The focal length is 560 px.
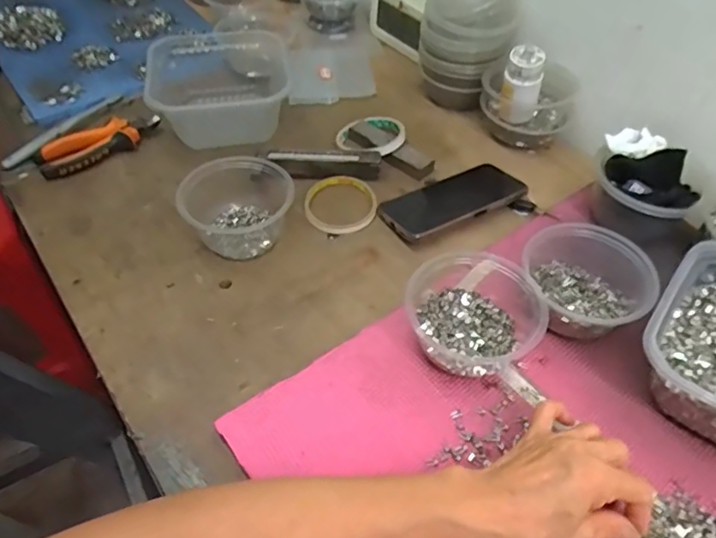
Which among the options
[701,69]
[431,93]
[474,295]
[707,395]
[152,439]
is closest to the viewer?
[707,395]

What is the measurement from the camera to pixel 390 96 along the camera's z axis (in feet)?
2.519

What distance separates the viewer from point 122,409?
474mm

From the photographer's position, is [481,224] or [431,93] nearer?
[481,224]

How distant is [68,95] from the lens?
72.7cm

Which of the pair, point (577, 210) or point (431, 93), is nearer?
point (577, 210)

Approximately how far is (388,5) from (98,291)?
58.7cm

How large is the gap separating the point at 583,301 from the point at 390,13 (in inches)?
21.66

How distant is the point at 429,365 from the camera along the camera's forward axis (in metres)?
0.493

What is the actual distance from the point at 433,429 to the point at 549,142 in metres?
0.423

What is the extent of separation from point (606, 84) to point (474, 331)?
0.370 m

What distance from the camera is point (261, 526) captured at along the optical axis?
0.327 meters

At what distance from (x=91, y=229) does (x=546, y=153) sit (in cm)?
53.9

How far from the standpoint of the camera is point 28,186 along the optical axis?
0.648 metres

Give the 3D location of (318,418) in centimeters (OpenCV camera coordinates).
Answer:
(-3.3, 12.2, 46.1)

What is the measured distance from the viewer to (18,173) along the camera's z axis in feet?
2.149

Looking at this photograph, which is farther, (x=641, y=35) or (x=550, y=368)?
(x=641, y=35)

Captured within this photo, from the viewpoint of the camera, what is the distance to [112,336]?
0.525m

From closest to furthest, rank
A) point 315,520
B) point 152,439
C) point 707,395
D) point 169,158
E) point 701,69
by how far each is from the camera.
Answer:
point 315,520 → point 707,395 → point 152,439 → point 701,69 → point 169,158

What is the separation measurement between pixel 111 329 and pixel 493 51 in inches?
21.64

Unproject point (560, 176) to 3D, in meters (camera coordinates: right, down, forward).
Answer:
(0.246, -0.112, 0.683)

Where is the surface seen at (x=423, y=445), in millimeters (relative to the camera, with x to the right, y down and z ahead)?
(52, 141, 450)

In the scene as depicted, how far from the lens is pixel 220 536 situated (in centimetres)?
31.9
